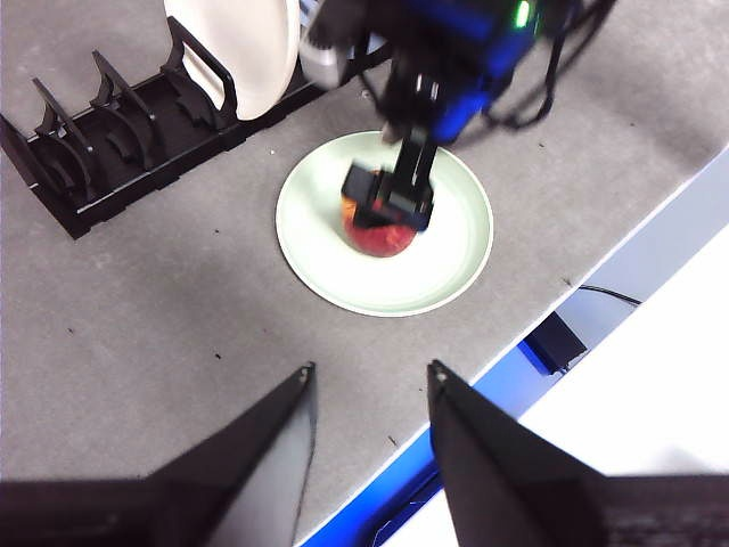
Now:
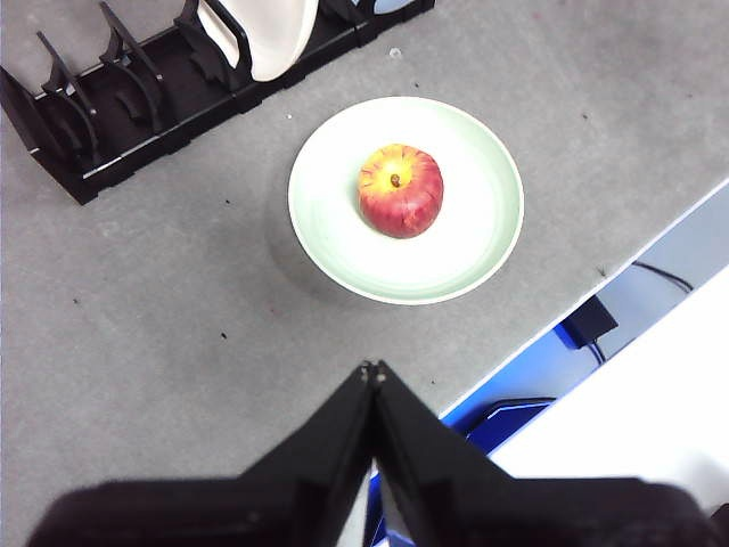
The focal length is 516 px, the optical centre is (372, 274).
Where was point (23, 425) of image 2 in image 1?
[20, 453]
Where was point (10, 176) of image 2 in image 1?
[3, 214]
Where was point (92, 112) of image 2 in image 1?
[89, 149]
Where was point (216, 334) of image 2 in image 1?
[211, 355]
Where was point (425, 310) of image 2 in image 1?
[409, 322]
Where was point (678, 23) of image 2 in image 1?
[617, 62]
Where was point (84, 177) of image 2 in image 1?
[78, 212]
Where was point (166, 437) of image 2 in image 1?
[165, 456]
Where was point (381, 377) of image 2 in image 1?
on the gripper
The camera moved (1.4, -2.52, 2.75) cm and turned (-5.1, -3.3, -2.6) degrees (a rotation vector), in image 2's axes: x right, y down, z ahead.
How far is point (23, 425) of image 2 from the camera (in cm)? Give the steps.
In image 1: (20, 453)
Lens distortion: small
Without the rotation = (20, 453) rotated by (5.1, 3.3, 2.6) degrees = (64, 383)
Parallax in y = 383 - 425 = -42 px
Pixels from centre = 383 - 274 = 109 px
Depth = (focal length × move down - pixels from centre × move ahead) / parallax = (516 × (-2.52) - 109 × 2.75) / (-42) = (-1300.32 - 299.75) / (-42) = -1600.07 / (-42) = 38.1 cm
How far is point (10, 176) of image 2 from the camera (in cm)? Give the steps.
In image 1: (3, 214)
Lens distortion: small
Without the rotation = (3, 214) rotated by (5.1, 3.3, 2.6) degrees = (45, 154)
Parallax in x = 45 - 10 = 35 px
Pixels from centre = 45 - 372 = -327 px
Depth = (focal length × move right - pixels from centre × move ahead) / parallax = (516 × 1.4 - (-327) × 2.75) / 35 = (722.4 - (-899.25)) / 35 = 1621.65 / 35 = 46.3 cm
